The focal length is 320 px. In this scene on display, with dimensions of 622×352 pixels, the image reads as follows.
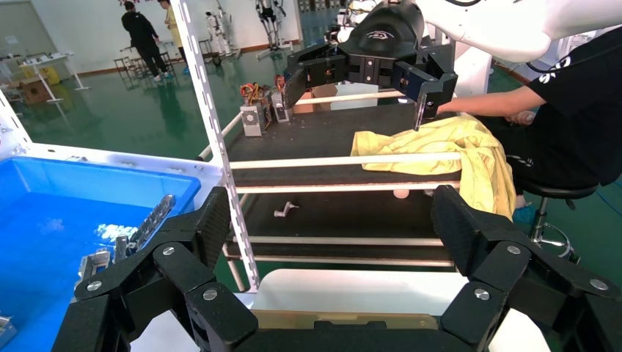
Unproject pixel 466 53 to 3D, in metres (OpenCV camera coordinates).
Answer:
(0.869, -0.711, 1.777)

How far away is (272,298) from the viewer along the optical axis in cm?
74.7

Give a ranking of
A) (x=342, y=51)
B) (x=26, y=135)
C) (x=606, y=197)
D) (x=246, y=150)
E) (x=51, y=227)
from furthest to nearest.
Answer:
(x=606, y=197), (x=246, y=150), (x=26, y=135), (x=51, y=227), (x=342, y=51)

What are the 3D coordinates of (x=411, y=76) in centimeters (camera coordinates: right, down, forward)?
(8.5, -8.8, 27.1)

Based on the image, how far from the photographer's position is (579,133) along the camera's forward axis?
1040 mm

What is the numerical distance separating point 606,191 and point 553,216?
60.8 centimetres

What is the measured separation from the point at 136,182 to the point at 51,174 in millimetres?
156

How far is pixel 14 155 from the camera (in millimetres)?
657

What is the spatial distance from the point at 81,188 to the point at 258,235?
0.949m

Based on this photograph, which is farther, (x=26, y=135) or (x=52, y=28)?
(x=52, y=28)

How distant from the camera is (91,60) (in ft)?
19.655

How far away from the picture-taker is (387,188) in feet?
3.710

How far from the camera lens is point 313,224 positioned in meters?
1.494

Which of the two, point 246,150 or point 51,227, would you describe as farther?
point 246,150

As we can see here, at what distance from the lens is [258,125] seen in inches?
58.64

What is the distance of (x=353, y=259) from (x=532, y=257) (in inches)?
49.87

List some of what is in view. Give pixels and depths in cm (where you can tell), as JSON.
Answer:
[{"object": "yellow cloth", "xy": [440, 147], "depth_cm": 110.0}, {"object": "seated person", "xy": [572, 111]}]

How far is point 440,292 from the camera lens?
2.441ft
